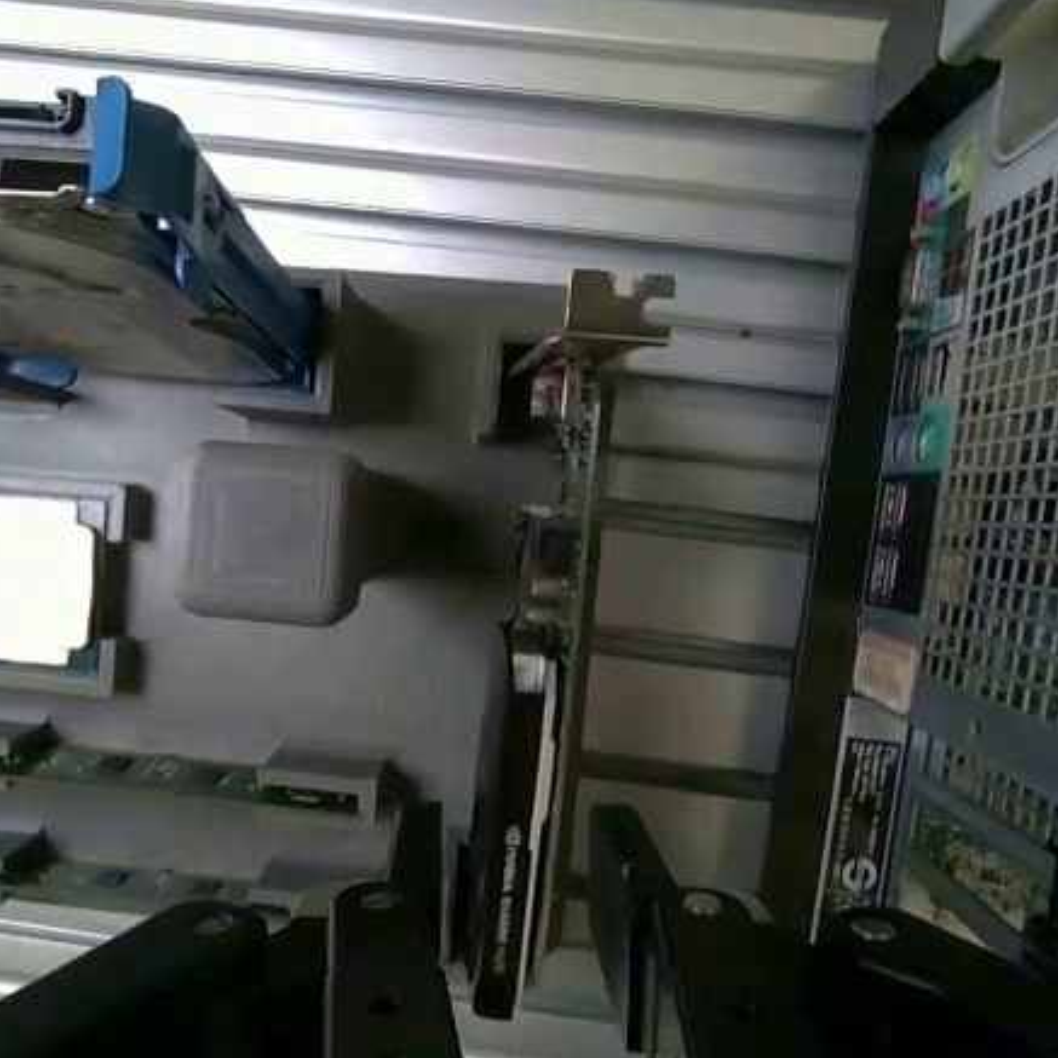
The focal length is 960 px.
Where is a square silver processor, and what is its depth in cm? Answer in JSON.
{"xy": [23, 553], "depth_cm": 28.7}
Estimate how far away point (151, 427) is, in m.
0.297
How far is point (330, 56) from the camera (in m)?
0.295
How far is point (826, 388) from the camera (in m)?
0.290
